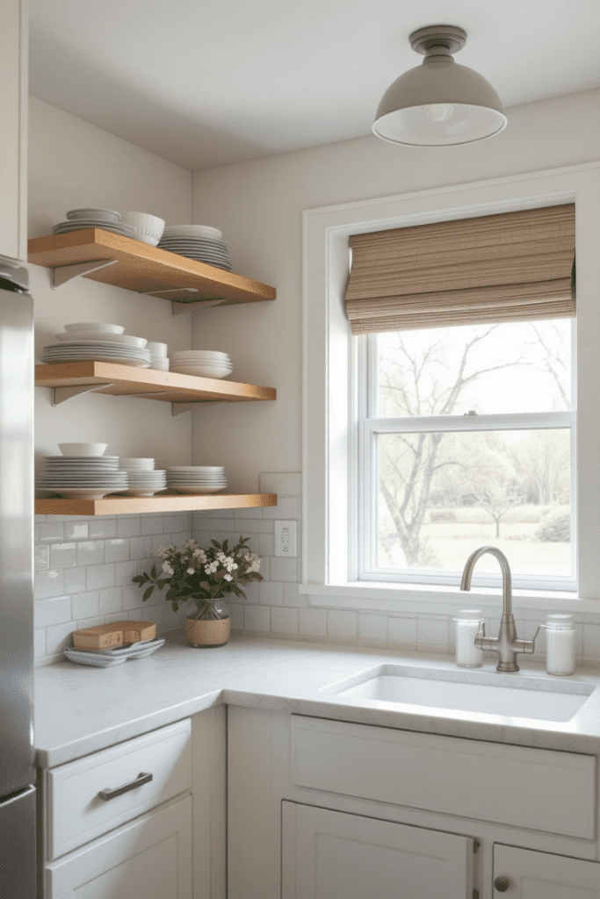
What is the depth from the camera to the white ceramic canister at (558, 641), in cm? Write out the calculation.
Opposite edges: (560, 614), (560, 675)
Real span across the view ≈ 17.8 cm
Span in the image = 675 − 614 = 61 px
Focal length ≈ 840 px
Distance from the camera = focal length × real span / span in the image = 840 × 17.8 / 61 = 245.1 cm
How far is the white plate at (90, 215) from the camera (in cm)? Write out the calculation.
Opposite edges: (66, 213), (121, 216)
Real span across the view ≈ 15.9 cm
Span in the image = √((121 − 66)² + (216 − 213)²) = 55 px
Distance from the camera = focal length × real span / span in the image = 840 × 15.9 / 55 = 242.8 cm
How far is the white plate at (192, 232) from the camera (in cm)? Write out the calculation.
Opposite edges: (163, 230), (222, 232)
Real span across the view ≈ 19.7 cm
Span in the image = √((222 − 163)² + (232 − 230)²) = 59 px
Distance from the camera = focal length × real span / span in the image = 840 × 19.7 / 59 = 280.5 cm
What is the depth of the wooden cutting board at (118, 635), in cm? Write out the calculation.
Opposite edges: (72, 643), (155, 625)
Real span across the view ≈ 26.7 cm
Span in the image = √((155 − 72)² + (643 − 625)²) = 85 px
Distance from the camera = focal length × real span / span in the image = 840 × 26.7 / 85 = 263.9 cm
